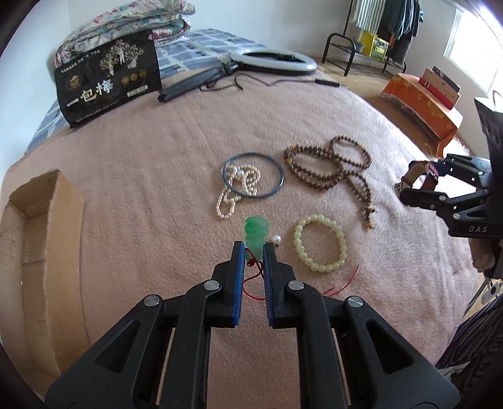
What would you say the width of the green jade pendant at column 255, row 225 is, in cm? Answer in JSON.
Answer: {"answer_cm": 1.4}
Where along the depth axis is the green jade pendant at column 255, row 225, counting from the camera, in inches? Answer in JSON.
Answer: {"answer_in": 5.2}
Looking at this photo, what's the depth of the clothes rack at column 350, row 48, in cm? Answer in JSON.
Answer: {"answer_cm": 125.6}
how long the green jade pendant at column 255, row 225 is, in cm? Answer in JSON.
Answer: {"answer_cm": 2.6}
